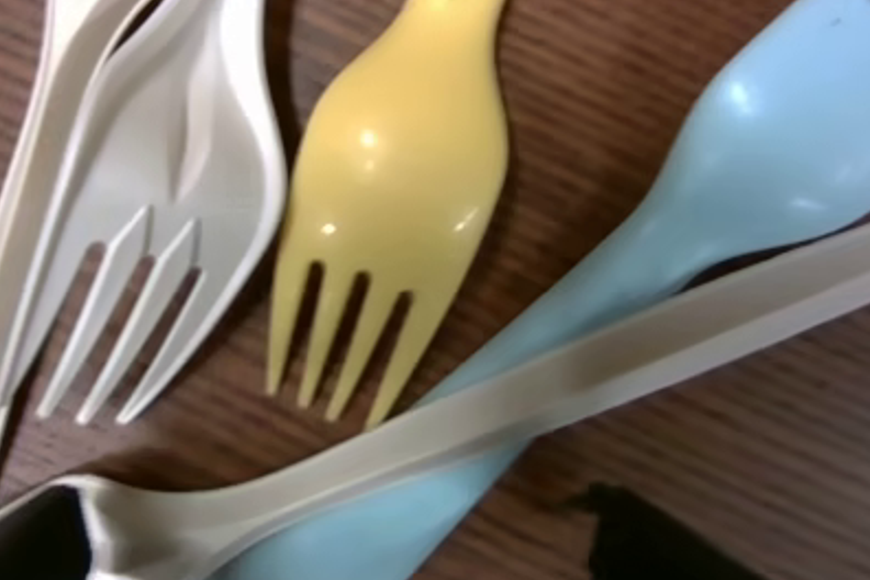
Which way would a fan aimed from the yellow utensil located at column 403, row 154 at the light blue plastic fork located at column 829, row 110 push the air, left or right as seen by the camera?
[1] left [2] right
[2]
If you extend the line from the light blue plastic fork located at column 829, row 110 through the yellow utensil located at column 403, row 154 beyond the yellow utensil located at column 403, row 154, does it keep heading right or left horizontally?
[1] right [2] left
[2]
